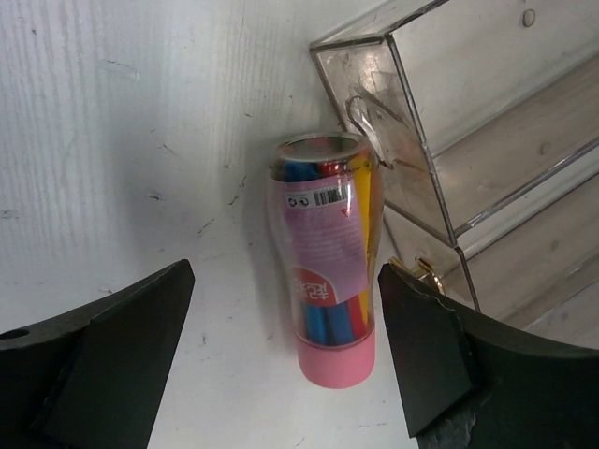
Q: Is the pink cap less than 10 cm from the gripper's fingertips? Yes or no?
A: yes
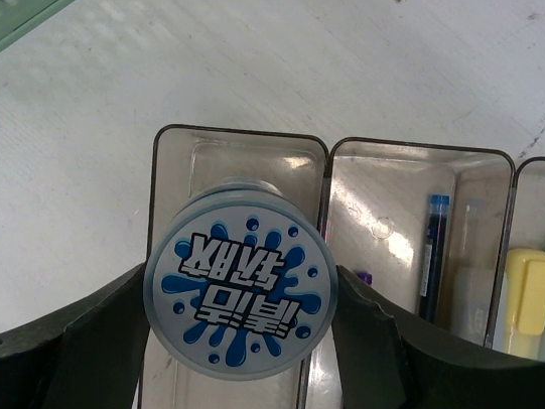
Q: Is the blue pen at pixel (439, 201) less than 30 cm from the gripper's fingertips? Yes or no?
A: yes
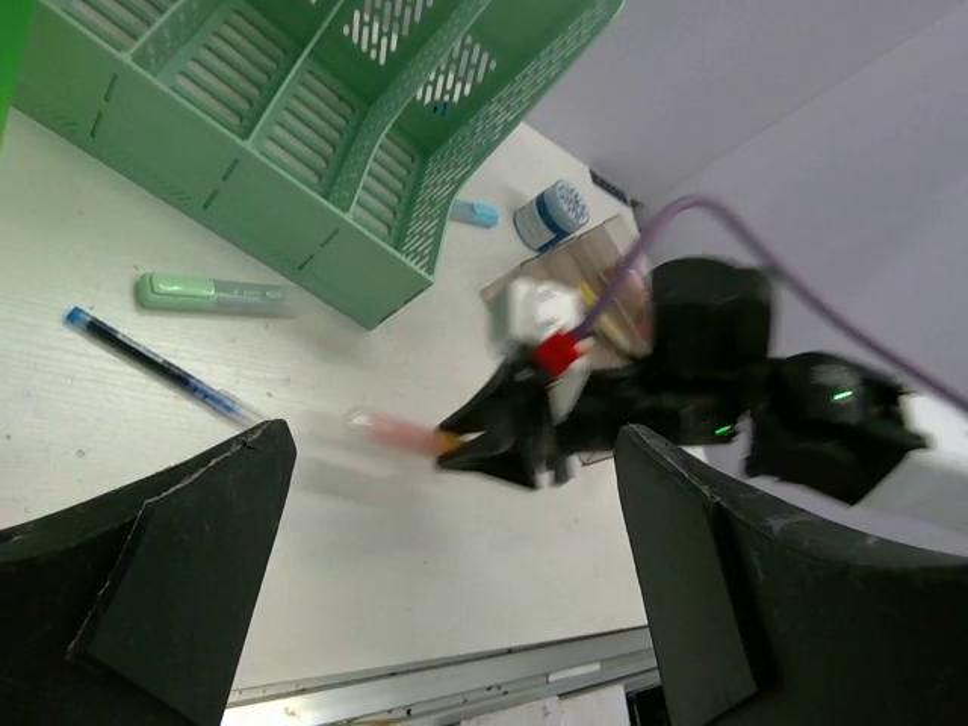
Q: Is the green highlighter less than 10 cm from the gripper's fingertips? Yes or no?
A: no
